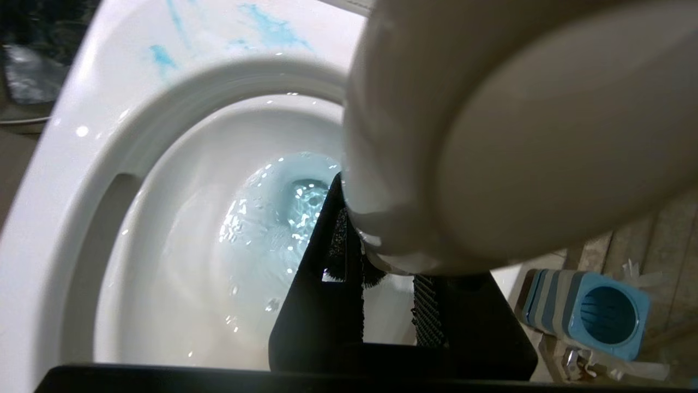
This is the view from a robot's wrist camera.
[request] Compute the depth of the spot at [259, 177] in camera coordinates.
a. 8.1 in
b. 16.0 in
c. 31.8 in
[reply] b
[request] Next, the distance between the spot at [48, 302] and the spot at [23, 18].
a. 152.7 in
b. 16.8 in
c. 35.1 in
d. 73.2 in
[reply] b
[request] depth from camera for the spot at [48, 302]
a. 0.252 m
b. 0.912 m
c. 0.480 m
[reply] a
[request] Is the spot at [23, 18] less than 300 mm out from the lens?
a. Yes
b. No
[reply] b
